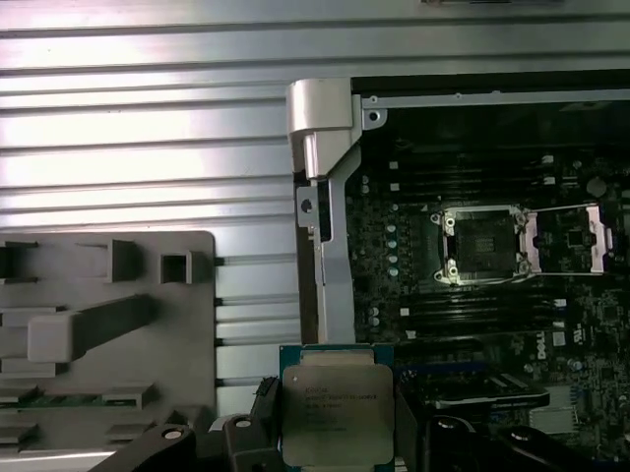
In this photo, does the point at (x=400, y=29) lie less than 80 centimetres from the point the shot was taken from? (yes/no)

yes

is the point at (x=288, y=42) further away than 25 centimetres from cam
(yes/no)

yes

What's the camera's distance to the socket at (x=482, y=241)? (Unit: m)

0.374 metres.

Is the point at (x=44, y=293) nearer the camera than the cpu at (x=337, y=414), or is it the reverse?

The cpu at (x=337, y=414), I think.

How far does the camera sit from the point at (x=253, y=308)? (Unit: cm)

Its depth is about 38.5 centimetres.

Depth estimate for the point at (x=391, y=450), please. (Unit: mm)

About 148 millimetres.

